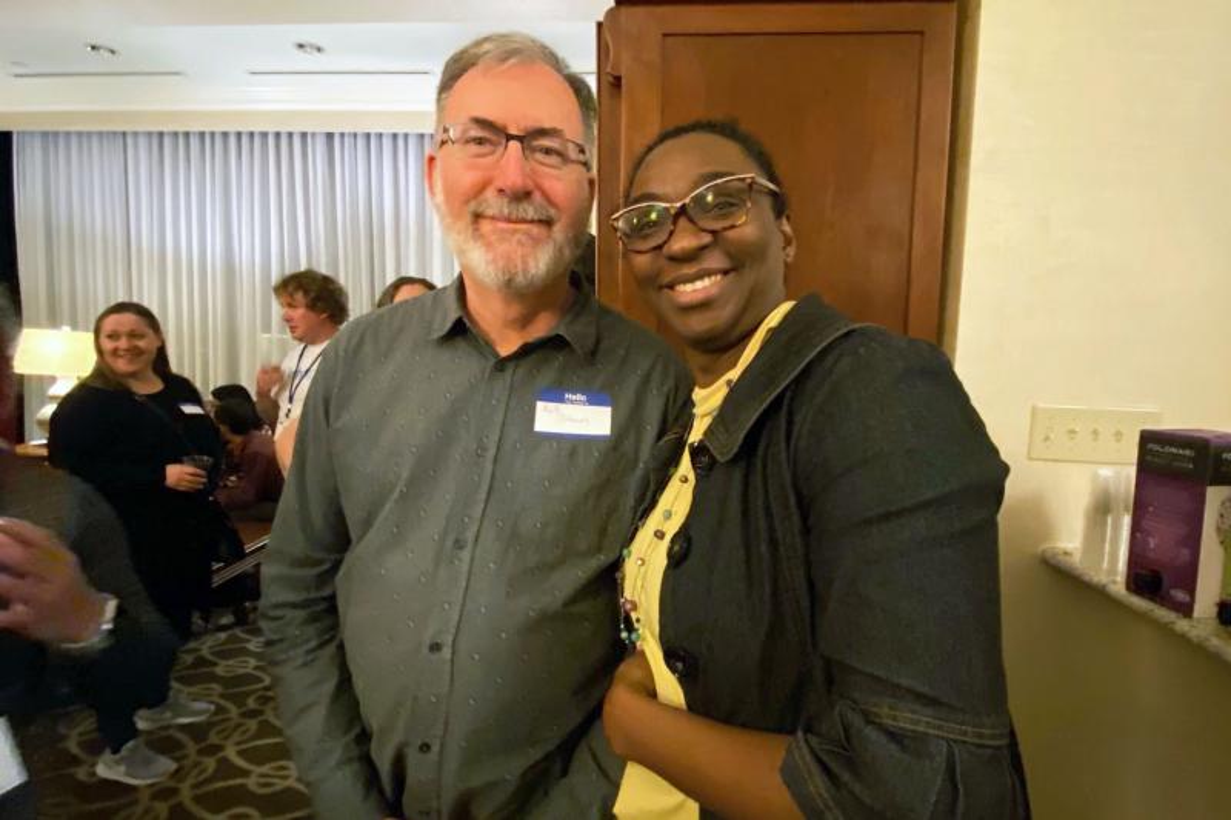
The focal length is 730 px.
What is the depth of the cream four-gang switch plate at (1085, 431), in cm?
163.2
